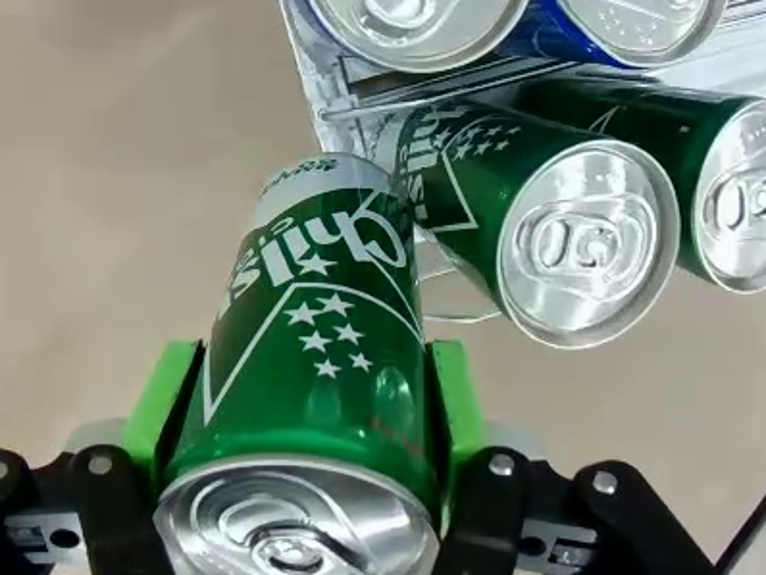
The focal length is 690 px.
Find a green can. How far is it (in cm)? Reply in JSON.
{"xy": [301, 499], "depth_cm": 9.6}
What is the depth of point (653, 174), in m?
0.15
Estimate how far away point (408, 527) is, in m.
0.10
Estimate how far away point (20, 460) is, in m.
0.10
